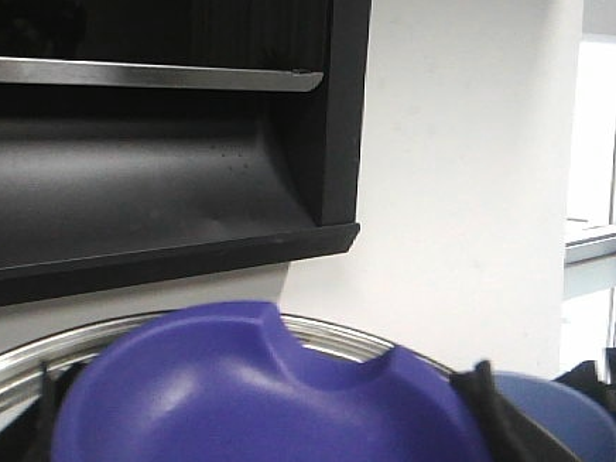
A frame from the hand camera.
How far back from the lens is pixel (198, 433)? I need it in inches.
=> 3.8 in
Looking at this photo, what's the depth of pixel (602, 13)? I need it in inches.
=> 39.7 in
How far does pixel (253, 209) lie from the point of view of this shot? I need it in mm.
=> 475 mm
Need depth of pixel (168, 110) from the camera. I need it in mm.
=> 460 mm
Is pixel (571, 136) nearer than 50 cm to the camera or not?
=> No
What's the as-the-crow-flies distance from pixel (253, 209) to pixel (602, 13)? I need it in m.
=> 0.758 m
